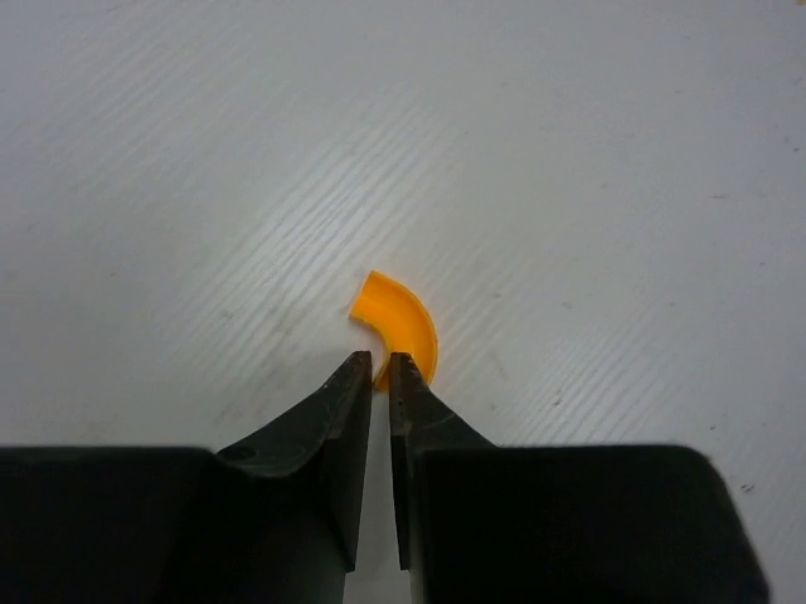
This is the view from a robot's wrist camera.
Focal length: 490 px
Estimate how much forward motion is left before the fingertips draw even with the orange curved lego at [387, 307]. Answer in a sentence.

The forward offset of the orange curved lego at [387, 307] from the gripper's fingertips along the gripper's axis is 1.7 centimeters.

